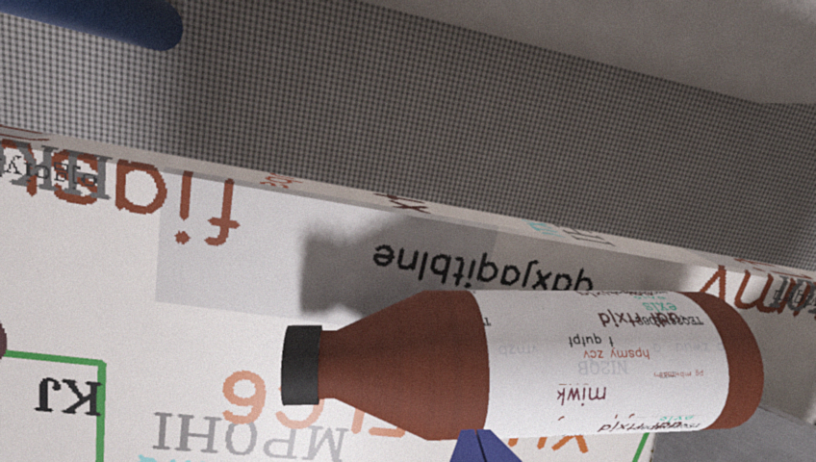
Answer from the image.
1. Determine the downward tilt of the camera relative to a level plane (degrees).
72
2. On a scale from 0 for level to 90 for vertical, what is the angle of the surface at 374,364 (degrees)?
39
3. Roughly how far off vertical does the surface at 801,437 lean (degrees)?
32
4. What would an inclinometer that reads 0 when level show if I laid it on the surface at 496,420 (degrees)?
10
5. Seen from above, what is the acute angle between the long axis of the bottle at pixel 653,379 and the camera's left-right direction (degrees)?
3
